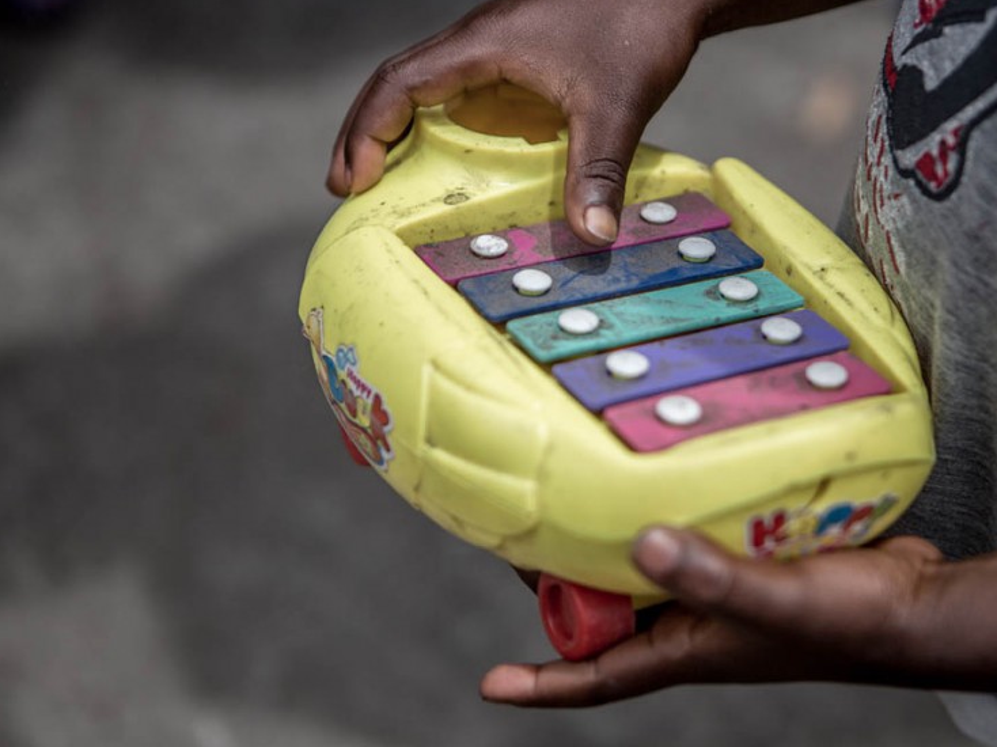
The yellow plastic body has a width of 4.5 inches.
The estimate for the length of the teal metal key located at x=651, y=315 is 3.1 inches.
From one end to the other, the purple metal key located at x=564, y=239 is roughly 3.5 inches.
Looking at the yellow plastic body and the purple metal key located at x=564, y=239, the one further back is the purple metal key.
As the crow flies, the yellow plastic body located at x=534, y=429 to the purple metal key located at x=564, y=239 is 4.0 inches.
